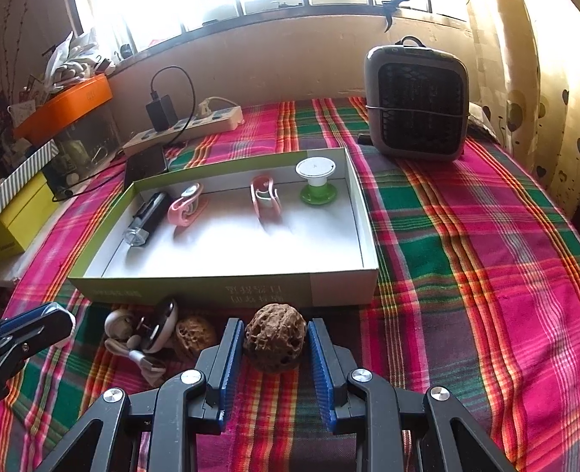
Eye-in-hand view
Based on this photo, what's the distance between point x=377, y=207 and point x=464, y=116? [mm] A rough figure will do. Write numbers in words.
Answer: one hundred fifty-three millimetres
Can you measure point x=435, y=240 to point x=137, y=189? [mm] A rough figure will do. Write numbers in words.
Answer: three hundred thirteen millimetres
Determine the additional camera distance of point x=137, y=189 over point x=464, y=116. [mm] A rough figure will do. Write numbers in words.
Answer: fifty-six millimetres
How far into the scene is point x=320, y=467, counting from the camera? [mm] A rough figure will do. Write numbers in words.
Answer: ninety-one millimetres
Is point x=435, y=240 or is point x=377, y=207 the farther one from the camera?
Answer: point x=377, y=207
What depth would a depth sensor at the camera report for point x=235, y=442? [mm] A rough figure will do. Write numbers in words.
Answer: one hundred four millimetres
What depth would a depth sensor at the camera report for point x=190, y=77? [mm] A rough figure will do. Write numbers in words.
Answer: five hundred one millimetres
Roughly how far is point x=235, y=442 from point x=320, y=467 in the actual scene? [mm] A rough figure will do. Write numbers in words.
Answer: forty-seven millimetres
